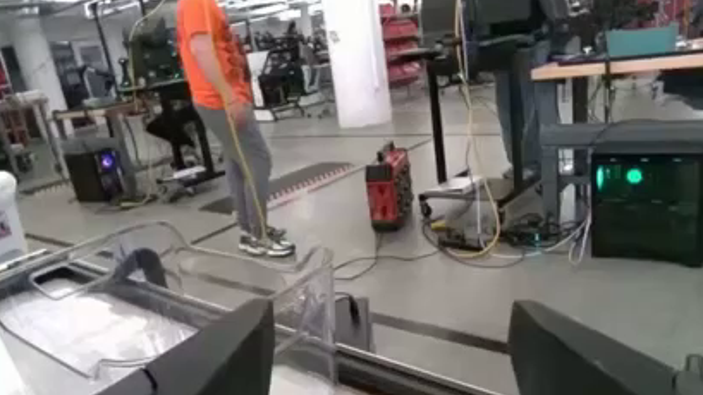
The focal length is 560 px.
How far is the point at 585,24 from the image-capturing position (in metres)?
2.67

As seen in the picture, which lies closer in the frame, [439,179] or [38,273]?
[38,273]

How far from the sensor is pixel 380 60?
4.94 metres

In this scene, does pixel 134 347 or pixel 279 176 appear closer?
pixel 134 347

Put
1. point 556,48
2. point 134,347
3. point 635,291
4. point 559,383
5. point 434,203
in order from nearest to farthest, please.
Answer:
1. point 559,383
2. point 134,347
3. point 635,291
4. point 556,48
5. point 434,203

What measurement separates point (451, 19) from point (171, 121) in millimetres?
2927

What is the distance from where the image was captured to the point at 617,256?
2554 millimetres

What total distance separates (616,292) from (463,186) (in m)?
1.22

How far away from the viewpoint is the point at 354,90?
16.304ft

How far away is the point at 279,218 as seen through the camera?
3.83 metres

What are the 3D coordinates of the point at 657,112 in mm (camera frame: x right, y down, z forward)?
(1554, -430, 2871)

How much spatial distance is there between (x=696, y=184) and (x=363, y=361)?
2.37 metres

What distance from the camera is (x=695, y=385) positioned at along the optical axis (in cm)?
7.0

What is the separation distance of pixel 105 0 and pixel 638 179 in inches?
177.15

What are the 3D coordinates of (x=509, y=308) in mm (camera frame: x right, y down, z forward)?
(634, 446, 2226)

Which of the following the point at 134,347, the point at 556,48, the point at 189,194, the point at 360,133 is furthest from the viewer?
the point at 360,133

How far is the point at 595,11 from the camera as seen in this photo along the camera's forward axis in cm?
256.6

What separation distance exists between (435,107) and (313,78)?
8.118ft

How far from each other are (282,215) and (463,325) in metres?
2.02

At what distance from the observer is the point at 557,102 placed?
9.290 ft

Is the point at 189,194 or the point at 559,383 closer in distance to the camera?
the point at 559,383

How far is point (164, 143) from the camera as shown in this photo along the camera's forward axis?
5287mm

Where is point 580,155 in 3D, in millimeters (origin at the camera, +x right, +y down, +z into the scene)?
(1174, -214, 2896)
